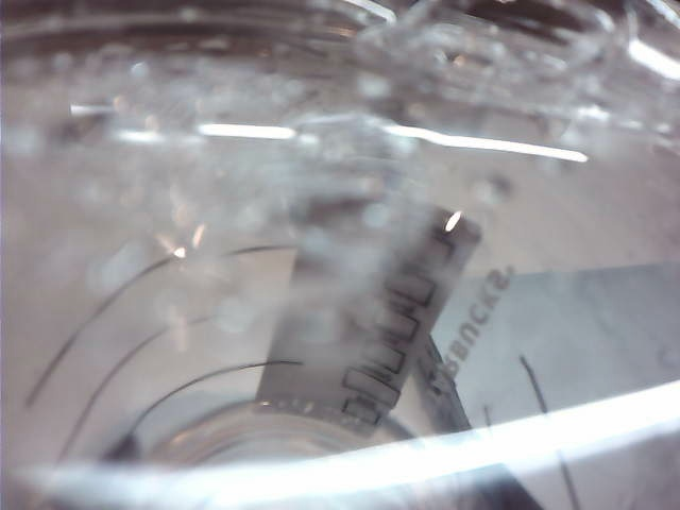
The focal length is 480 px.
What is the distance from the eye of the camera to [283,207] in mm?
203

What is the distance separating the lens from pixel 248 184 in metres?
0.21

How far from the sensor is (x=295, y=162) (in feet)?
0.71

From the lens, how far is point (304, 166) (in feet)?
0.71
